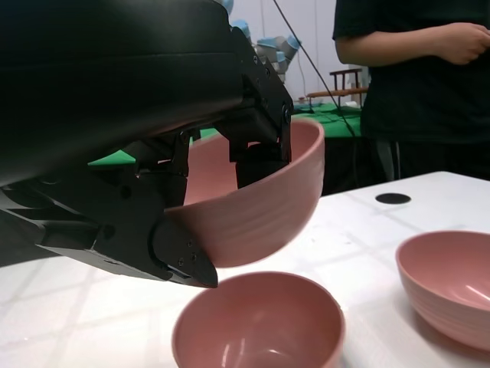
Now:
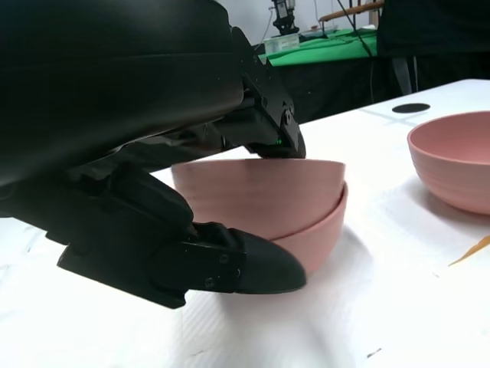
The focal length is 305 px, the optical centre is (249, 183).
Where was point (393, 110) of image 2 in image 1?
[376, 198]
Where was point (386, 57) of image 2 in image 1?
[369, 138]
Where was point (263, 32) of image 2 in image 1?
hidden
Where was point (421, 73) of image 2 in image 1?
[403, 159]
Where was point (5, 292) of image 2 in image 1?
out of view
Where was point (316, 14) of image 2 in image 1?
[304, 89]
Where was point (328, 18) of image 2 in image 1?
[315, 95]
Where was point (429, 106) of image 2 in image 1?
[410, 199]
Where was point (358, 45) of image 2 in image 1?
[342, 125]
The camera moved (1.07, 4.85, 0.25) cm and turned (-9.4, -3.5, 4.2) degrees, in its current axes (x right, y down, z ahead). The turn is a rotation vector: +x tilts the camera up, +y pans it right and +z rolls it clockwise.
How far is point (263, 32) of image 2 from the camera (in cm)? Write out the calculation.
Match in image 1: hidden, so can't triangulate
Depth by eye ~ 182.2 cm
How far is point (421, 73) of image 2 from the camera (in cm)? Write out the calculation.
Match in image 1: (403, 159)
Lens distortion: small
Without the rotation = (403, 159) rotated by (9.4, 3.5, -4.2) degrees = (428, 93)
Disparity in y = 93 - 73 = 20 px
Pixels from centre = 93 - 183 = -90 px
Depth = (focal length * move down - pixels from centre * move ahead) / disparity = (305 * 4.85 - (-90) * 0.25) / 20 = (1479.25 - (-22.5)) / 20 = 1501.75 / 20 = 75.1 cm
